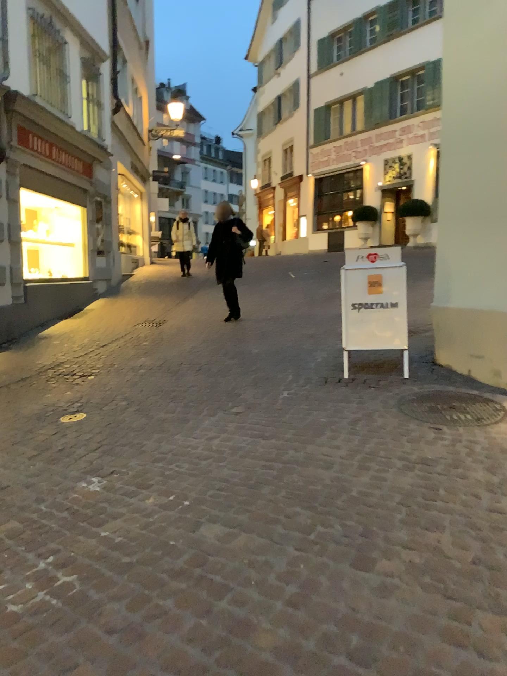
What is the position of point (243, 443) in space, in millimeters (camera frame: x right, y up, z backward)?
(-59, -698, -3461)

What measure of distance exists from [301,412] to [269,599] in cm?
202

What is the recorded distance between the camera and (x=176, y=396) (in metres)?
4.49

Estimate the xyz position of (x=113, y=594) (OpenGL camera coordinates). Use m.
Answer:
(-0.52, -0.99, -2.10)

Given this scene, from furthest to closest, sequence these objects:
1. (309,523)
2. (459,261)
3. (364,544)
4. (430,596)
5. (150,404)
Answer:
(459,261) > (150,404) > (309,523) > (364,544) > (430,596)

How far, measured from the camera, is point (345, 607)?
1.91m

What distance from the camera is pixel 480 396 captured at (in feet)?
13.6

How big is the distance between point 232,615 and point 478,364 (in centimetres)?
329

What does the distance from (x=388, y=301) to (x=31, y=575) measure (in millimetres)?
3430

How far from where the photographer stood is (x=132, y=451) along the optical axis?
346 centimetres

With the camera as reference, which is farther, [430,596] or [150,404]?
[150,404]

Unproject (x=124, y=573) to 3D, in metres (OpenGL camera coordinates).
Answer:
(-0.51, -0.96, -2.22)

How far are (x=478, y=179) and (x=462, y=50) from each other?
102 cm

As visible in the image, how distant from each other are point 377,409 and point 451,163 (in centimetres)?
216

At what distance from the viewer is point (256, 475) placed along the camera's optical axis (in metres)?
3.00

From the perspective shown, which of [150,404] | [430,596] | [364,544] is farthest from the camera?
[150,404]

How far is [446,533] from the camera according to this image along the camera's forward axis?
232cm

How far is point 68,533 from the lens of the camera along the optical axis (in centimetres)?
256

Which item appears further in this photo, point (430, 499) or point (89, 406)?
point (89, 406)

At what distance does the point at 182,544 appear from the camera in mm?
2398

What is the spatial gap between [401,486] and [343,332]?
2.13 metres

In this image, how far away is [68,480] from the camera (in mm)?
3102
